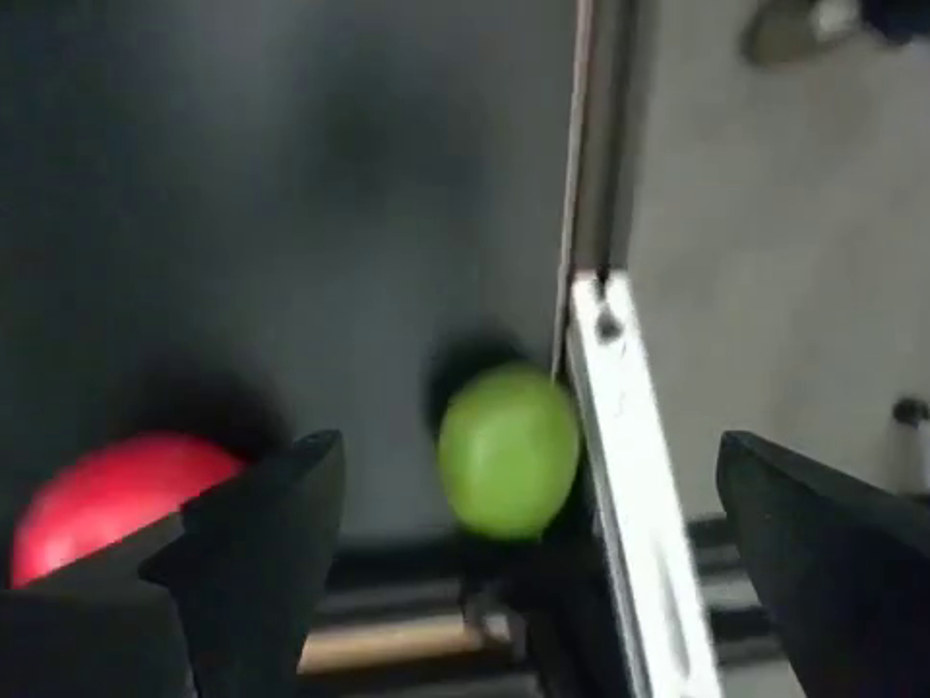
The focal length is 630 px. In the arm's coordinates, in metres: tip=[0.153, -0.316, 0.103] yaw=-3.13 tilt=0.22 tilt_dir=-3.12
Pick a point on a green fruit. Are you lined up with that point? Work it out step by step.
Green fruit: pixel (508, 450)
Going straight down, the gripper lands at: (443, 304)
Gap right in the picture: about 0.013 m
Gap up in the picture: about -0.035 m
Picture right, in the arm's axes = (cos(yaw), sin(yaw)) = (cos(-3.13), sin(-3.13)) = (-1.000, -0.012)
Picture up, in the arm's axes = (-sin(yaw), cos(yaw)) = (0.012, -1.000)
Move = gap right * picture right + gap up * picture up = 0.013 * (-1.000, -0.012) + (-0.035) * (0.012, -1.000) = (-0.013, 0.035) m
Goal = tip + move = (0.153, -0.316) + (-0.013, 0.035) = (0.140, -0.281) m
Distance to move = sqrt((-0.013)^2 + 0.035^2) = 0.037 m
Lined up (within 0.02 m)? 0.037 >= 0.02, so no
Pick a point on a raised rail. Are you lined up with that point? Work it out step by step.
Raised rail: pixel (622, 466)
Going straight down, the gripper lands at: (443, 304)
Gap right in the picture: about 0.045 m
Gap up in the picture: about -0.038 m
Picture right, in the arm's axes = (cos(yaw), sin(yaw)) = (cos(-3.13), sin(-3.13)) = (-1.000, -0.012)
Picture up, in the arm's axes = (-sin(yaw), cos(yaw)) = (0.012, -1.000)
Move = gap right * picture right + gap up * picture up = 0.045 * (-1.000, -0.012) + (-0.038) * (0.012, -1.000) = (-0.045, 0.037) m
Goal = tip + move = (0.153, -0.316) + (-0.045, 0.037) = (0.108, -0.279) m
Distance to move = sqrt((-0.045)^2 + 0.037^2) = 0.058 m
Lined up (within 0.02 m)? 0.058 >= 0.02, so no
